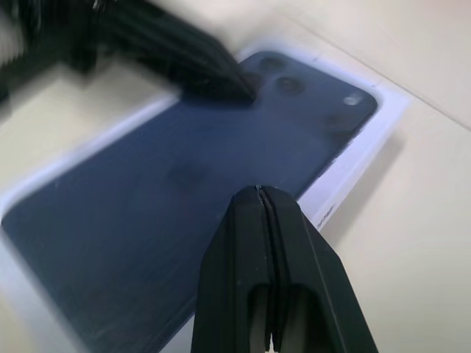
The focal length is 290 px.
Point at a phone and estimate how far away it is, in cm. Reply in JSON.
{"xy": [136, 297], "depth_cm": 8.8}
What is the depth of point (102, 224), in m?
0.103
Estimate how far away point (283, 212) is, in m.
0.073
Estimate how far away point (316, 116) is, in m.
0.133
